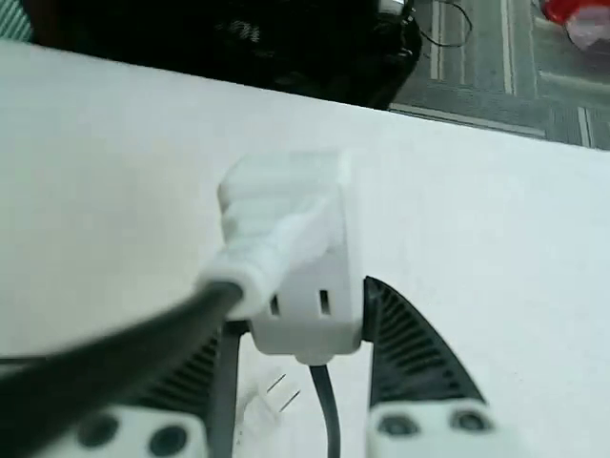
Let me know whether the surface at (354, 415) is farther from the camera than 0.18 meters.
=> Yes.
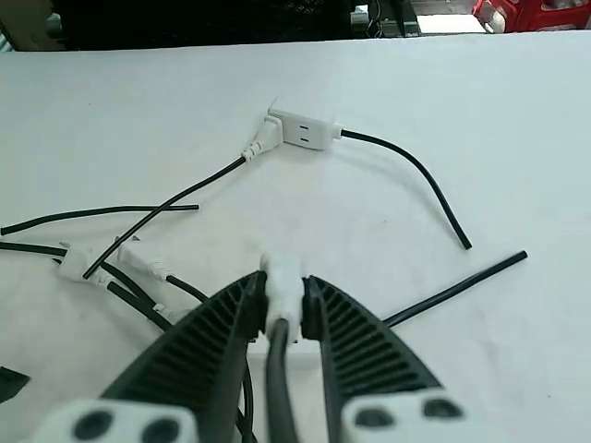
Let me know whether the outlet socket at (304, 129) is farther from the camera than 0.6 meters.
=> No.
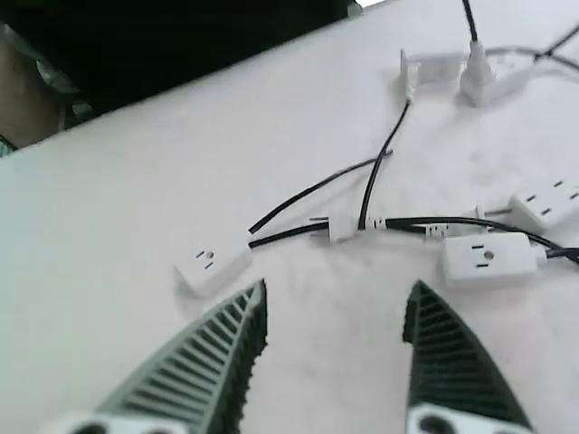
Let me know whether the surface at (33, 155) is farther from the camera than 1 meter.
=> No.
